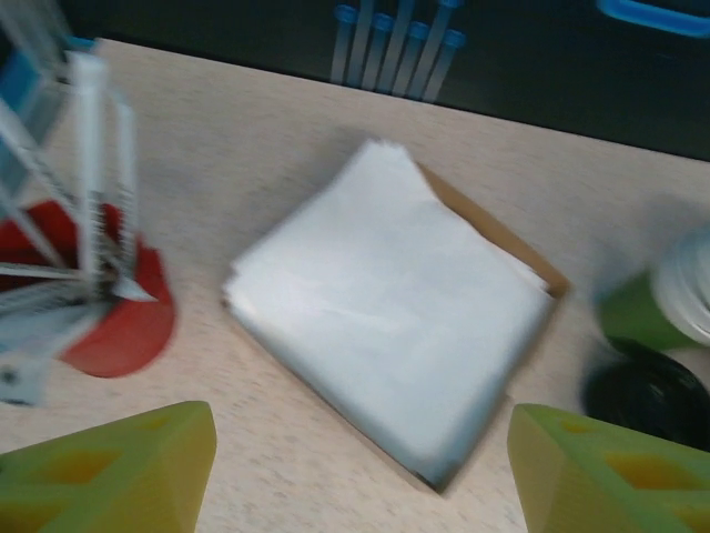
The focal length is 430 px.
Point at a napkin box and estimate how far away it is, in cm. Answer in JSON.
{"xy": [388, 305], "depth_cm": 36.8}
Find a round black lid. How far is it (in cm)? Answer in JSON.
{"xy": [649, 391], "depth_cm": 36.0}
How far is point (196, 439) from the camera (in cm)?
8.5
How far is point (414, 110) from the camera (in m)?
0.50
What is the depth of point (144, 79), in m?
0.46
